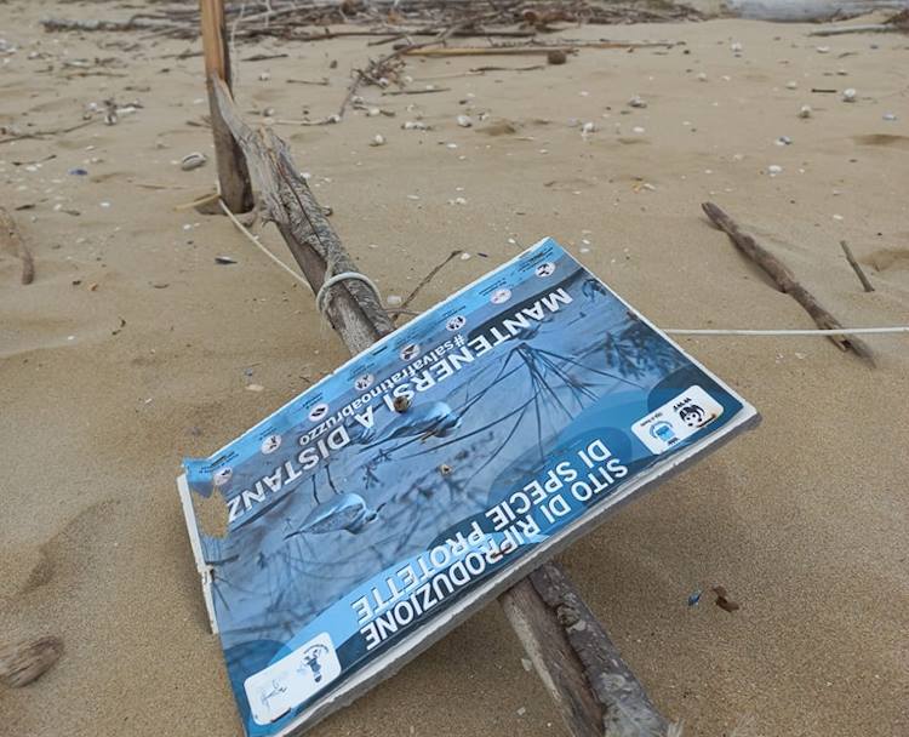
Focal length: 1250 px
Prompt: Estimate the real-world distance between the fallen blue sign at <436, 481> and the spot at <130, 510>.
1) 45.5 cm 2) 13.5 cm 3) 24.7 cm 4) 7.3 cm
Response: 1

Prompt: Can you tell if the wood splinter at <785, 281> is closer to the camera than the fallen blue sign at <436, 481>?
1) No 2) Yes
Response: 1

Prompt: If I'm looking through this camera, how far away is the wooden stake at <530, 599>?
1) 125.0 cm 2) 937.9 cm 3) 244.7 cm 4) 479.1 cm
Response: 1

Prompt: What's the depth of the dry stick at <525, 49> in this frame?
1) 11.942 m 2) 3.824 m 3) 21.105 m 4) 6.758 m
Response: 2

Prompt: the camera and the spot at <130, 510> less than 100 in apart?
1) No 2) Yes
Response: 2

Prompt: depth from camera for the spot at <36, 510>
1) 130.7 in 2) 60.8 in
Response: 2

